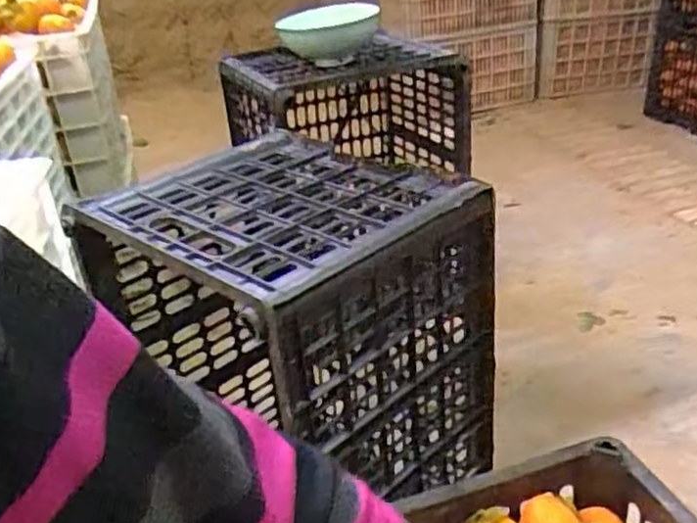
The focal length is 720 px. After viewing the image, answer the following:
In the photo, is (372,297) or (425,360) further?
(425,360)

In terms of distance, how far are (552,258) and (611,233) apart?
0.169m

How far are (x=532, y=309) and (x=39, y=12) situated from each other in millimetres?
998

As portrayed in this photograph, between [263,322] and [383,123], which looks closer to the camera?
[263,322]

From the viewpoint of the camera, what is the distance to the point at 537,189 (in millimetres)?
1865

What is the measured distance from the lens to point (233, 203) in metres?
0.751

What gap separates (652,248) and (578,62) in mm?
1152

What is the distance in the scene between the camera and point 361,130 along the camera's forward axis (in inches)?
56.88

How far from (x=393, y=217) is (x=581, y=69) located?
2.069 metres

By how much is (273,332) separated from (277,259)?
0.345ft

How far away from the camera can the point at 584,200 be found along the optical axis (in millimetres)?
1749

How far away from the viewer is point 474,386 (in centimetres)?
83.8

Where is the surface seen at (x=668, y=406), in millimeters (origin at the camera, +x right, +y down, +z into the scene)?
(496, 226, 1105)

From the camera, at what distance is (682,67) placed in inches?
82.00

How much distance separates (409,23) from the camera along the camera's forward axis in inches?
97.33

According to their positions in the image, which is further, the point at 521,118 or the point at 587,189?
the point at 521,118

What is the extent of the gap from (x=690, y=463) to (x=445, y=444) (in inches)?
16.74

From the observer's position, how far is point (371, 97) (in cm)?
138.6

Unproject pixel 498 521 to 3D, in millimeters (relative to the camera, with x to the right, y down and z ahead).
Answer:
(130, 224, 617)

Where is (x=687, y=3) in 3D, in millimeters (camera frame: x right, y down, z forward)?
(970, -737, 2046)

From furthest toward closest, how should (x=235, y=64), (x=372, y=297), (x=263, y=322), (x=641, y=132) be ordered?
1. (x=641, y=132)
2. (x=235, y=64)
3. (x=372, y=297)
4. (x=263, y=322)

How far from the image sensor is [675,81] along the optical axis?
2.116 m

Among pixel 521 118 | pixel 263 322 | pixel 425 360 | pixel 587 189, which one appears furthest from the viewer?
pixel 521 118
